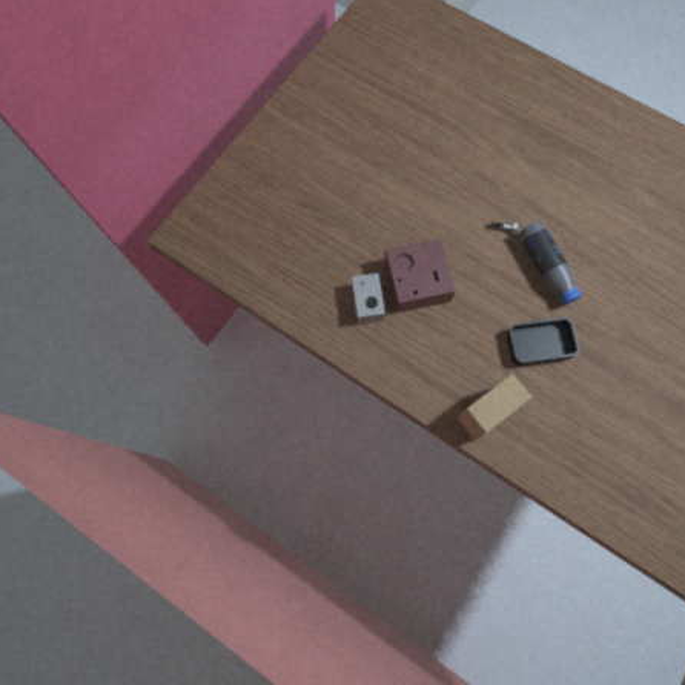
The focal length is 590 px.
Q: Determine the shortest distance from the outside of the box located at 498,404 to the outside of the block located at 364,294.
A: 178 mm
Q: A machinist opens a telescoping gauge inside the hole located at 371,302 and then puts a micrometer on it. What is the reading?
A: 20 mm
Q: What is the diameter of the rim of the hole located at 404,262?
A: 28 mm
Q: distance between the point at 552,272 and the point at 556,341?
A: 103 mm
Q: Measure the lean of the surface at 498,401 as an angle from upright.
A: 90 deg
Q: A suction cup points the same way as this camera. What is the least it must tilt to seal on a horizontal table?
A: 16 deg
